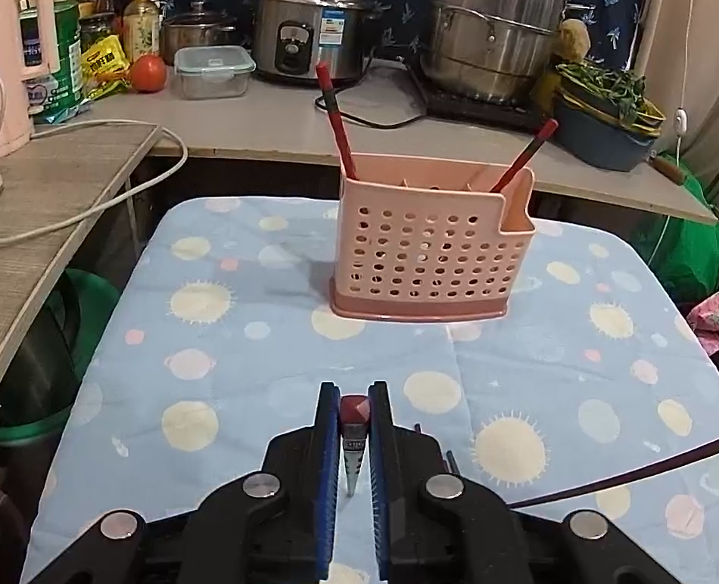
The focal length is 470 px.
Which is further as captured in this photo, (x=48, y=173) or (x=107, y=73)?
(x=107, y=73)

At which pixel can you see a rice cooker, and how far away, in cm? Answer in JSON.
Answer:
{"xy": [311, 26], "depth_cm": 77.4}

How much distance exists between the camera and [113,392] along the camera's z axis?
1.130 ft

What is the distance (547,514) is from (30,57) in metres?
0.833

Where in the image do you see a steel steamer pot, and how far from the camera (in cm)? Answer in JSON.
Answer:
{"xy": [493, 18], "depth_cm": 69.8}

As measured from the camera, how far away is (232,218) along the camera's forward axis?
0.561m

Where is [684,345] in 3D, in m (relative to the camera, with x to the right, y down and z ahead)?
(0.399, 0.070, 0.469)

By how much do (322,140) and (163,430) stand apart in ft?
1.649

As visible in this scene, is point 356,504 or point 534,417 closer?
point 356,504

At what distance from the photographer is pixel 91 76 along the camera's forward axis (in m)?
0.750

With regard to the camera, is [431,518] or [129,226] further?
[129,226]

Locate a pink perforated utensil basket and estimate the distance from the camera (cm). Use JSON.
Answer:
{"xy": [432, 253], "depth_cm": 40.8}

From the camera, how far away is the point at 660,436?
36.3cm

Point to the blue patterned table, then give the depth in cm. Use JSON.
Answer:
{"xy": [239, 358], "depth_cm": 39.5}

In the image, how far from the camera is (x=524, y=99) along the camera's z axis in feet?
2.787

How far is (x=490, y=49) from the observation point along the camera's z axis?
2.439 feet

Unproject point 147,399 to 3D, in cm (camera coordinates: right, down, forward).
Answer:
(-17.3, 8.9, 34.6)

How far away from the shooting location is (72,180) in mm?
462

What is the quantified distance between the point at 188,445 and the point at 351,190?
0.781 feet

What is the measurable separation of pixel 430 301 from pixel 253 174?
37.0 centimetres

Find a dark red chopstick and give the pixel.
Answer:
(356, 415)

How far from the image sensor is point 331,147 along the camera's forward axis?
663mm
